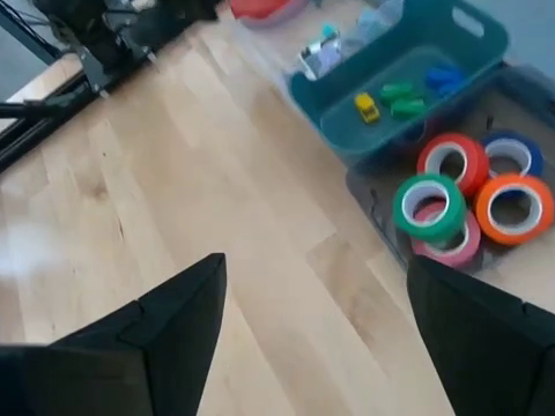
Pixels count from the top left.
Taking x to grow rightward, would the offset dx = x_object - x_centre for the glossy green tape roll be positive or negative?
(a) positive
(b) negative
a
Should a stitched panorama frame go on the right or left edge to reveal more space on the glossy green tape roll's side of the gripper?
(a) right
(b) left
a
